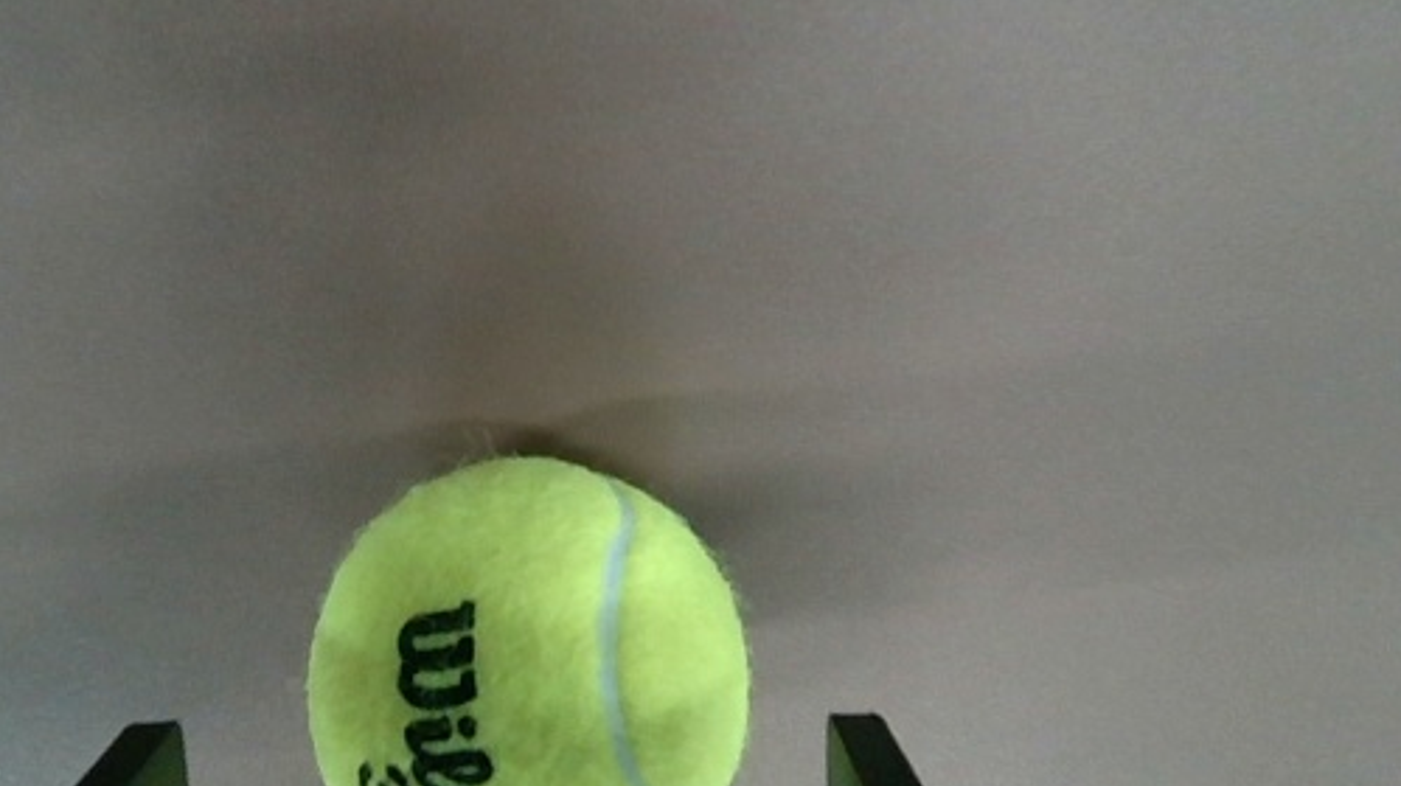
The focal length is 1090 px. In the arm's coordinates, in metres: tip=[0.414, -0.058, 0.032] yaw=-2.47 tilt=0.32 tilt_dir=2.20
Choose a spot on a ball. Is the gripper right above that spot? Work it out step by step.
Ball: at (526, 680)
Spot straight below the gripper: (507, 736)
Gap right in the image ≈ 0.005 m
Gap up in the image ≈ 0.027 m
Image right, in the arm's axes = (cos(yaw), sin(yaw)) = (cos(-2.47), sin(-2.47)) = (-0.783, -0.622)
Image up, in the arm's axes = (-sin(yaw), cos(yaw)) = (0.622, -0.783)
Move = gap right × image right + gap up × image up = 0.005 × (-0.783, -0.622) + 0.027 × (0.622, -0.783) = (0.013, -0.024) m
New position = tip + move = (0.414, -0.058) + (0.013, -0.024) = (0.427, -0.082) m
Length of the move = √(0.013² + (-0.024)²) = 0.027 m
Lined up (within 0.02 m)? 0.027 ≥ 0.02, so no
